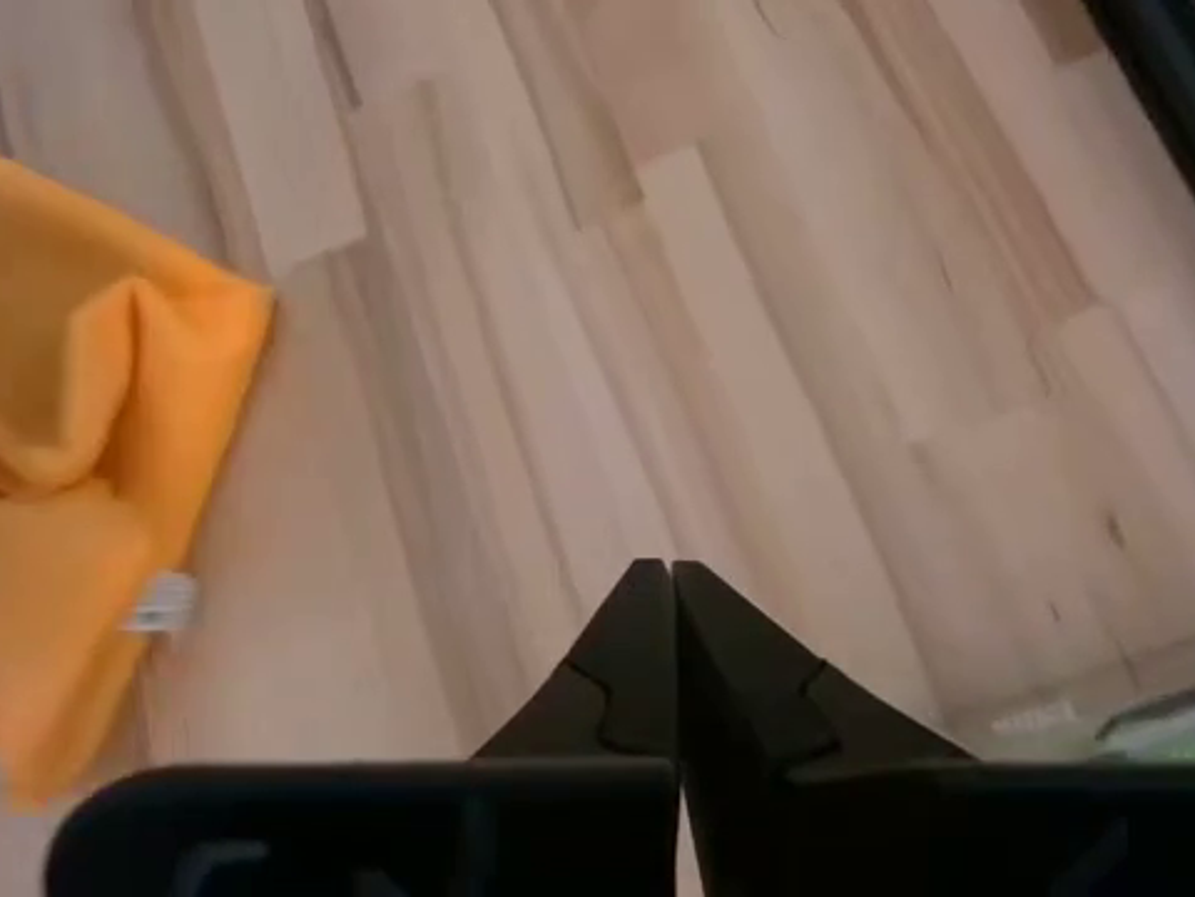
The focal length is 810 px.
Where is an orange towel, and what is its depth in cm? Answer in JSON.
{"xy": [103, 335], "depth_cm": 27.7}
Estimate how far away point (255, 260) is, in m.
0.304
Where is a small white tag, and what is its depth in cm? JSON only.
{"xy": [165, 609], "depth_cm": 28.1}
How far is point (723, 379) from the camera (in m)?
0.265
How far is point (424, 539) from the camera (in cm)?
27.5
